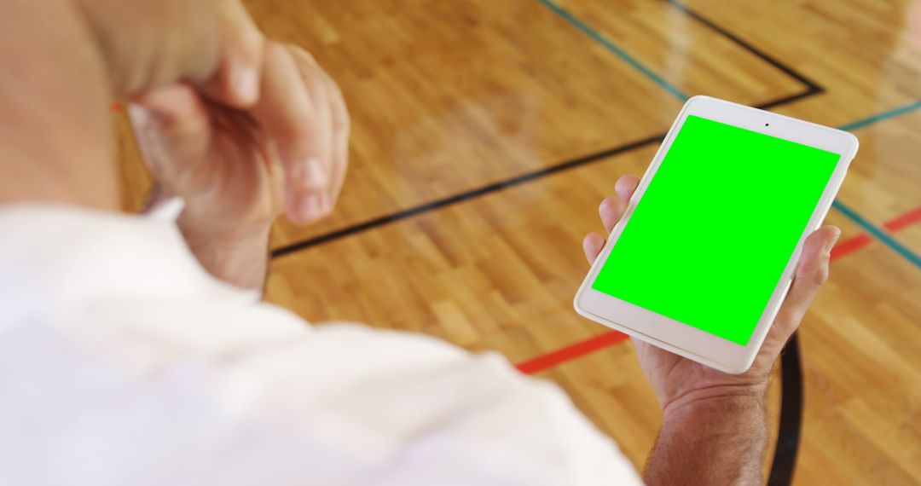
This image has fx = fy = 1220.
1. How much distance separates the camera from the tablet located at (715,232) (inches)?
36.2 inches
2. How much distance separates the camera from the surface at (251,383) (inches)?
18.4 inches
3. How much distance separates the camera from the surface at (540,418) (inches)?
18.9 inches
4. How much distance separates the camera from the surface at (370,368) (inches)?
19.1 inches
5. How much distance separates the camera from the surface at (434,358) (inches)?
19.4 inches
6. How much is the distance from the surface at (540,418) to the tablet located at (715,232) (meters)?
0.475 meters
